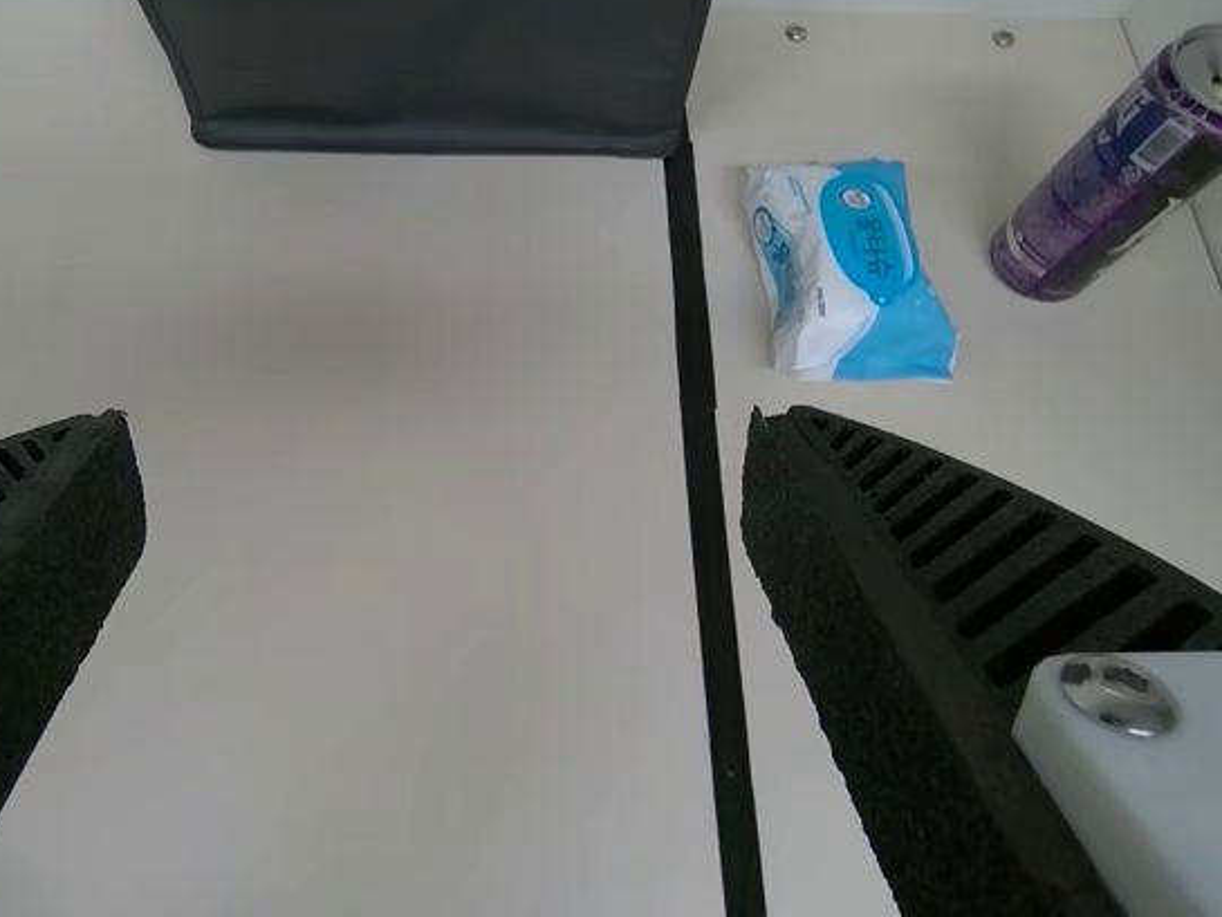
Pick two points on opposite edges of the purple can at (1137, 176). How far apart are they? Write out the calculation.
Physical size ≈ 5.3 cm
Opposite edges: (1090, 132), (1174, 210)
Apparent size = √((1174 − 1090)² + (210 − 132)²) = 115 px
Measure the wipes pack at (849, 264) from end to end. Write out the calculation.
Physical size ≈ 11.8 cm
Opposite edges: (832, 166), (871, 380)
Apparent size = √((871 − 832)² + (380 − 166)²) = 218 px
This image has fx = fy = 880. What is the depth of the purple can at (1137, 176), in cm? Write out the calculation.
Distance = focal length × physical size ÷ apparent size = 880 × 5.3 ÷ 115 = 40.6 cm
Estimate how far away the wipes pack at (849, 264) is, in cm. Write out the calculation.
Distance = focal length × physical size ÷ apparent size = 880 × 11.8 ÷ 218 = 47.6 cm
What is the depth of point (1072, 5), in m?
0.592
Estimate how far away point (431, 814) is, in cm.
38.7
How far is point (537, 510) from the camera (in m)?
0.447
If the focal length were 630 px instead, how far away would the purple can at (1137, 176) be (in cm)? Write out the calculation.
Distance = focal length × physical size ÷ apparent size = 630 × 5.3 ÷ 115 = 29.0 cm
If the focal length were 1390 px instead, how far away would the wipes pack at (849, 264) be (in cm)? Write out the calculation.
Distance = focal length × physical size ÷ apparent size = 1390 × 11.8 ÷ 218 = 75.2 cm
